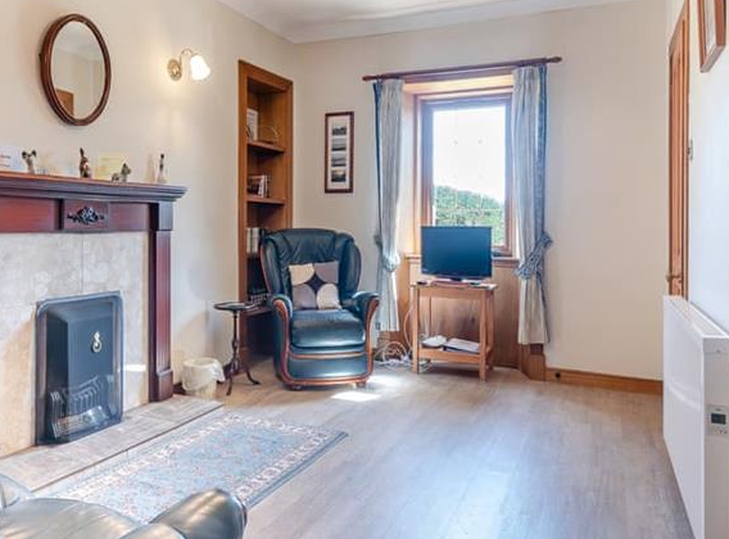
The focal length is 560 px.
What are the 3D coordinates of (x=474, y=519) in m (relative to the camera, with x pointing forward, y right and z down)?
(2.40, 0.45, 1.02)

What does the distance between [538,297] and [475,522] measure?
93.4 inches

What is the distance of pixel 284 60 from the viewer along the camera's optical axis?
16.6 ft

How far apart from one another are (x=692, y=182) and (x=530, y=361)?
6.74 ft

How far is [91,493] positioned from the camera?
251cm

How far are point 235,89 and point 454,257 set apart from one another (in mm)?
2248

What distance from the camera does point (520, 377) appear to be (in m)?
4.53

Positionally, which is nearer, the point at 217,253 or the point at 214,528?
the point at 214,528

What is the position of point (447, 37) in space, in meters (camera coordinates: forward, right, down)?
(4.67, 0.71, -1.99)

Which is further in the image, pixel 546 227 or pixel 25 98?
pixel 546 227

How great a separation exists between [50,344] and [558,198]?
3599 millimetres

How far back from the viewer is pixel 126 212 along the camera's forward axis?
3435 millimetres

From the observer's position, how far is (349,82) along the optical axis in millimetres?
5040

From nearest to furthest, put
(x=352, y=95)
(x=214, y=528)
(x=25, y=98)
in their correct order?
(x=214, y=528) < (x=25, y=98) < (x=352, y=95)

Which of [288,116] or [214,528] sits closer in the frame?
[214,528]

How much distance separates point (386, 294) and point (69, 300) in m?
2.60

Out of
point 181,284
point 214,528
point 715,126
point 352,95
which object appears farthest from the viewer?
point 352,95

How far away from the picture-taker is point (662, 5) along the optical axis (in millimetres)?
3981

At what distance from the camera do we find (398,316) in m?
5.09

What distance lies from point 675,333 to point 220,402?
279 centimetres

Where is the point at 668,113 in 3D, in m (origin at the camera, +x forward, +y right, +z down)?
(3.93, 2.15, -1.12)

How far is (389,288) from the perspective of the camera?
16.3ft

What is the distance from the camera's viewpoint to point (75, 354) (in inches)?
121
